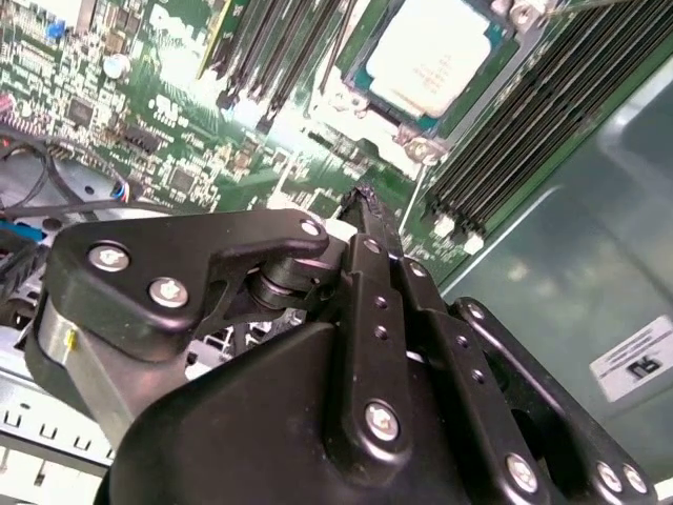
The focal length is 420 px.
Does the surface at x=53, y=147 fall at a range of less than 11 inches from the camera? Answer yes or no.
Yes.

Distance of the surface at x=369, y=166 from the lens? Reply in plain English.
The camera sees the surface at x=369, y=166 at a depth of 222 millimeters.

